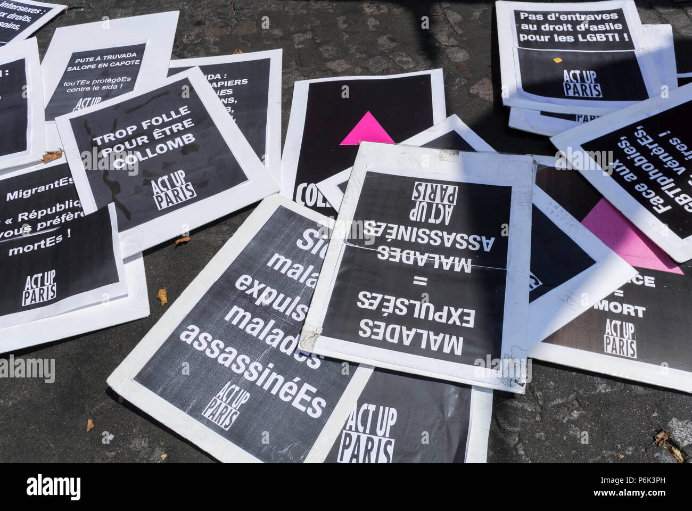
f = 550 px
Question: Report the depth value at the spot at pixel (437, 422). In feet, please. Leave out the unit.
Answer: 3.9

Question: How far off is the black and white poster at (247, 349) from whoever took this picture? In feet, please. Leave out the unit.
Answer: 4.2

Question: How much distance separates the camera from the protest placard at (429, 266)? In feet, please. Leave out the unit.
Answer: 4.4

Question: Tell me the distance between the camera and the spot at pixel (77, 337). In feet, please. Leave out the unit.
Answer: 4.4

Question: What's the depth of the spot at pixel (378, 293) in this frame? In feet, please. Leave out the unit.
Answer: 4.3

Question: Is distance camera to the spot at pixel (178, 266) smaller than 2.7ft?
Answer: No.

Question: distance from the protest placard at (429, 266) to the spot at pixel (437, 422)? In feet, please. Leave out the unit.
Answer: 1.2

